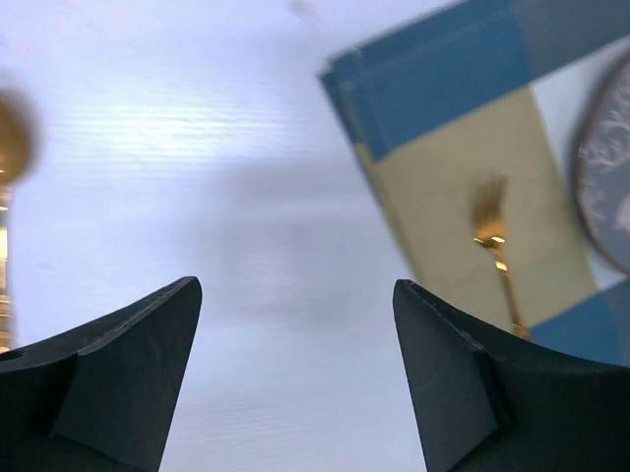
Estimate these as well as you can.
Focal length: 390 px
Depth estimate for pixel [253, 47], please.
25.7 centimetres
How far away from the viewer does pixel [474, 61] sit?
28.4 centimetres
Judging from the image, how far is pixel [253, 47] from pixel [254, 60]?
0.8 centimetres
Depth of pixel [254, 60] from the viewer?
25.8 centimetres
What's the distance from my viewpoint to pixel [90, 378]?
7.7 centimetres
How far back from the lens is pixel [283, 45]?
26.0 centimetres
